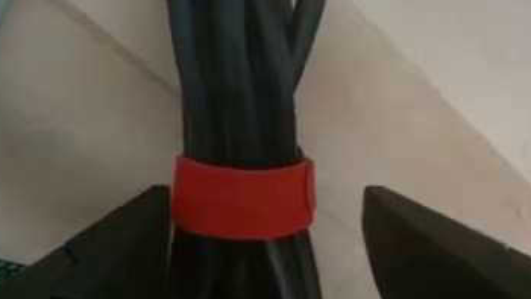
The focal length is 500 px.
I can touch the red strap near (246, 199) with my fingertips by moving 0.6 cm to the left, 0.9 cm up and 1.4 cm back.
